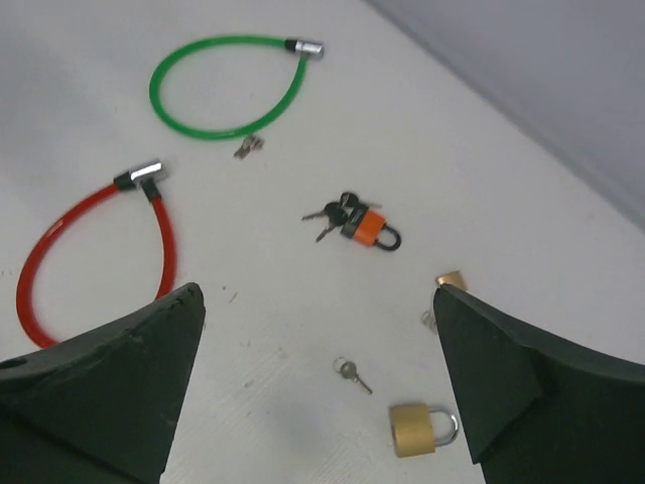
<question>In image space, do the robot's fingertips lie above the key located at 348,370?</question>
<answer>yes</answer>
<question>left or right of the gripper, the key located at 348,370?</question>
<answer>right</answer>
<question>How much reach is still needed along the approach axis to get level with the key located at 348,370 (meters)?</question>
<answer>0.087 meters</answer>
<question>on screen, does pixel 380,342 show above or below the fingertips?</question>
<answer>below</answer>
